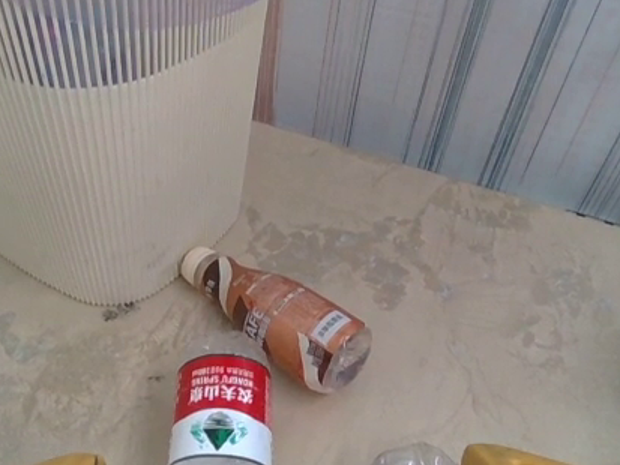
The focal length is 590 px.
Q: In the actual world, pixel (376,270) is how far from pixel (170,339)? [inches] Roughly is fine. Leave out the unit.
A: 8
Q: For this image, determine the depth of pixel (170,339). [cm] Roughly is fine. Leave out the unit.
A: 44
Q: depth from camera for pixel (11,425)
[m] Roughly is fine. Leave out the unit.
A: 0.37
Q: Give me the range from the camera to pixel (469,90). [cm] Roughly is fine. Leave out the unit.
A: 67
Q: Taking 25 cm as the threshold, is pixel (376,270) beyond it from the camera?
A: Yes.
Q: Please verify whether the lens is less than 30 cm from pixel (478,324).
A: No.
